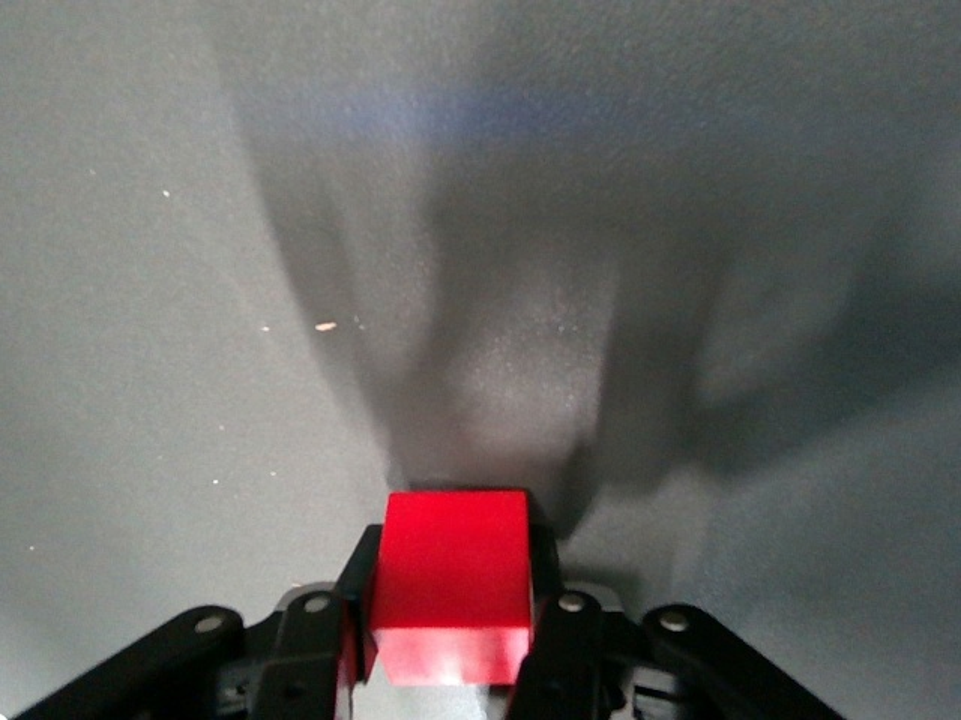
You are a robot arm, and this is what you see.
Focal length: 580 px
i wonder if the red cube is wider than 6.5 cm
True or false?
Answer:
false
